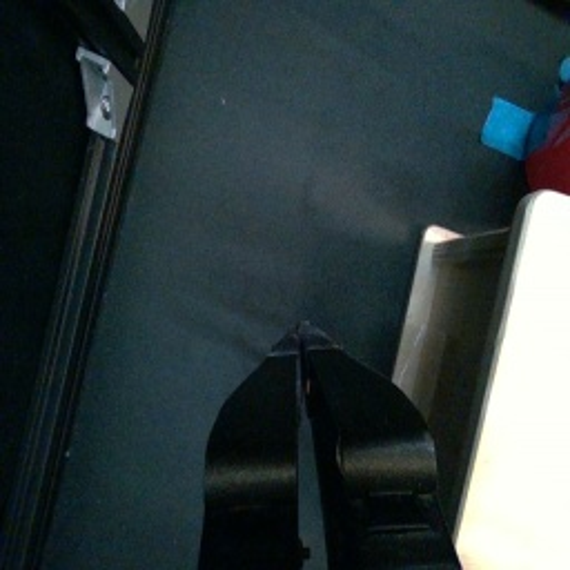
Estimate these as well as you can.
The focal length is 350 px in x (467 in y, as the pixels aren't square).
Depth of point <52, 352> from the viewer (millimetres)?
232
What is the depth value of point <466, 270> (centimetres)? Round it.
19
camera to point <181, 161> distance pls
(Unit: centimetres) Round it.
25
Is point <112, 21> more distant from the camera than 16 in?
nope
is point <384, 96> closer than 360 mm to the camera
yep
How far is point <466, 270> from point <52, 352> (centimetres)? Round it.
26
